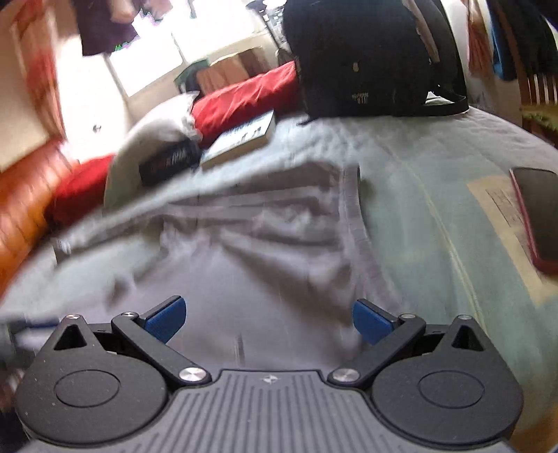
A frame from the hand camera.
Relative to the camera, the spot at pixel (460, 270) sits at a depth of 0.151 m.
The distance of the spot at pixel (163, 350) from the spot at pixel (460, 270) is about 0.189 m.
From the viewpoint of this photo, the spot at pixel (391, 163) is 0.269 m away.
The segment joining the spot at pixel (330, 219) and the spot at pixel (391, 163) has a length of 0.129 m.
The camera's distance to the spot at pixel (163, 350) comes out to 0.066 m.
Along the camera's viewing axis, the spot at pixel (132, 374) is 0.050 m out.
